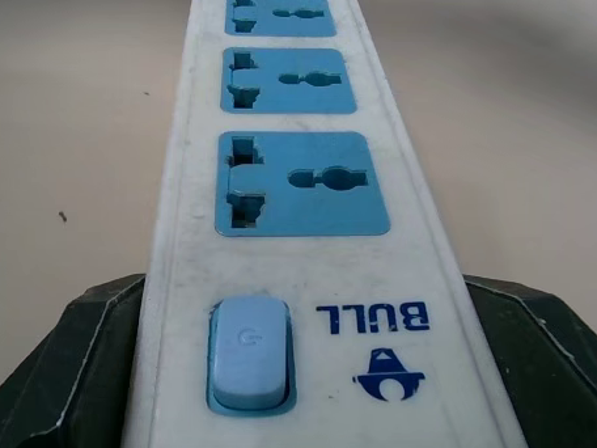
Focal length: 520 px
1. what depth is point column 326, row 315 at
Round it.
3 inches
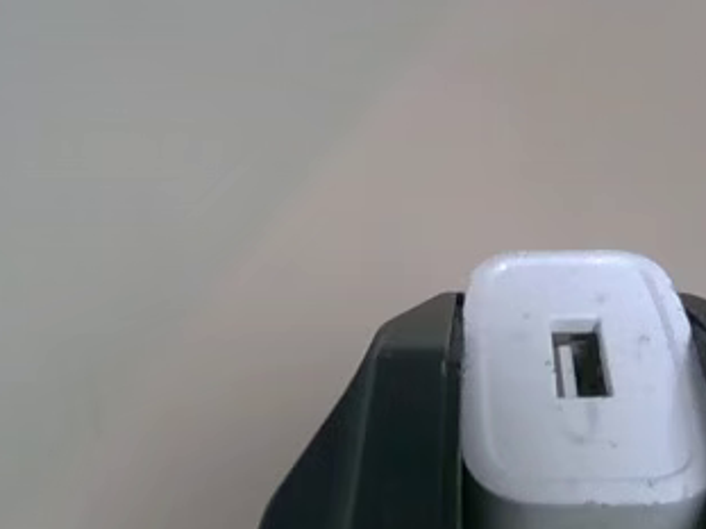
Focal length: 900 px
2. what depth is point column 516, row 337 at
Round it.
3 inches
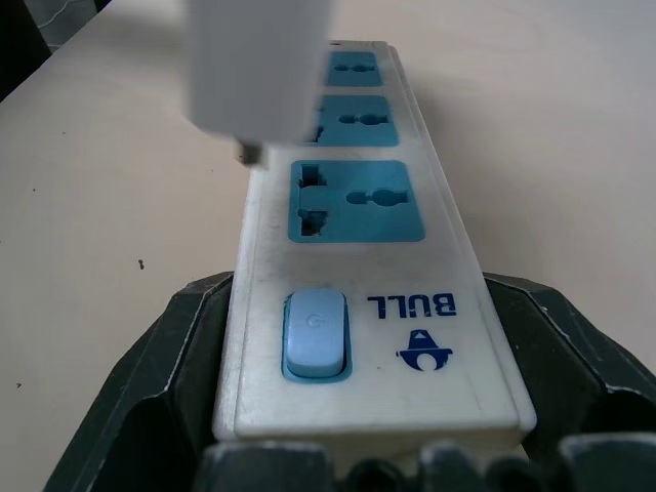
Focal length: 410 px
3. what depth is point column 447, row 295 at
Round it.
3 inches
